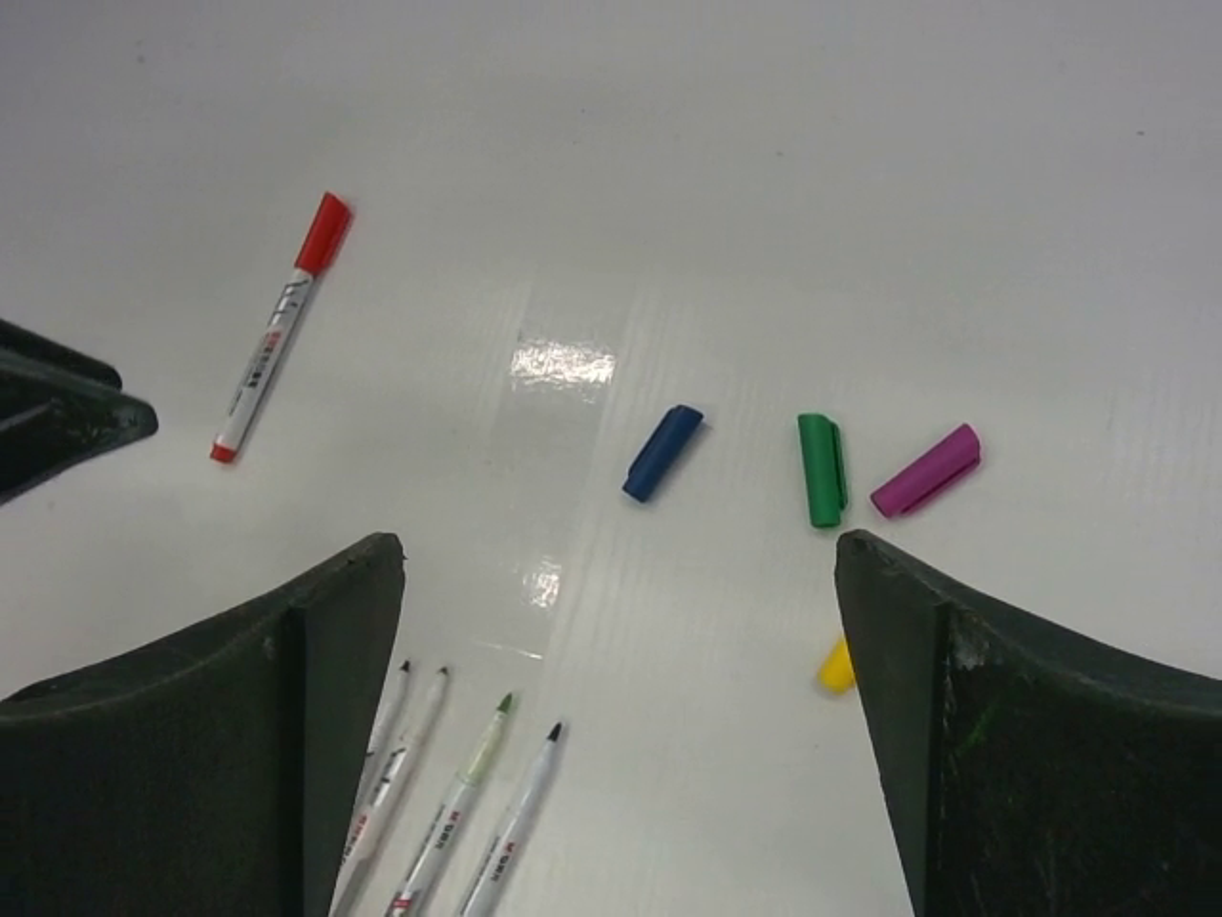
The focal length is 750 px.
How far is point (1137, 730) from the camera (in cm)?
6.2
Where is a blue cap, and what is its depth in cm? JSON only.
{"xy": [680, 421], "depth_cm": 29.0}
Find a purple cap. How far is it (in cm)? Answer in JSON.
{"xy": [957, 453], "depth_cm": 25.9}
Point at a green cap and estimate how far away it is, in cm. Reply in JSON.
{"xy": [816, 430], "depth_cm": 27.4}
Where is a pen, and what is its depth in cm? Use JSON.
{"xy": [333, 218], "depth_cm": 36.7}
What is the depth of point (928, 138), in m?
0.30
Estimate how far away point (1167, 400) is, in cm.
25.2
